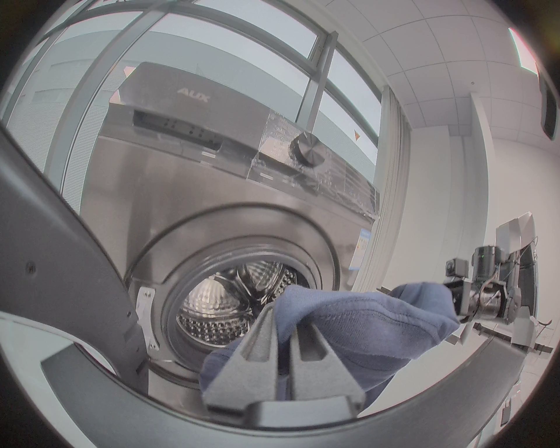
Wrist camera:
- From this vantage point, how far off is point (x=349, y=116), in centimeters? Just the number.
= 131.4
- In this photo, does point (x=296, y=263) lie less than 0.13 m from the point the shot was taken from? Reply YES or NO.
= NO
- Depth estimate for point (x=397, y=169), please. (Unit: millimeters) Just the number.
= 1577
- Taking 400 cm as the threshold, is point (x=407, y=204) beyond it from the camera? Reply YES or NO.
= NO
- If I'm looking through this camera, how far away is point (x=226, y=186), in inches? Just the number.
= 7.2
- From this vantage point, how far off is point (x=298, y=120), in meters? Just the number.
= 1.025
